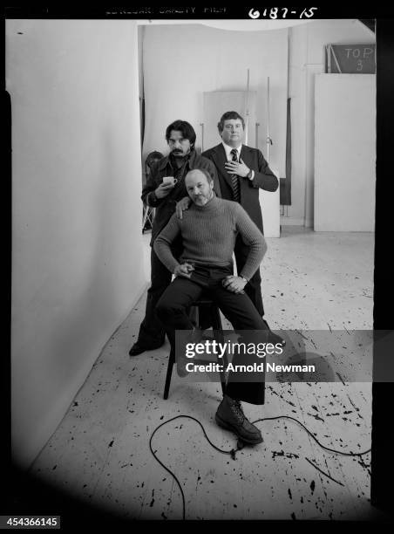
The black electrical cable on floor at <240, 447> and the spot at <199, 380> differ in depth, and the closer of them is the black electrical cable on floor at <240, 447>.
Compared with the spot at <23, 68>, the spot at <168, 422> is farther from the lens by 43 cm.
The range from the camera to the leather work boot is 265 cm.
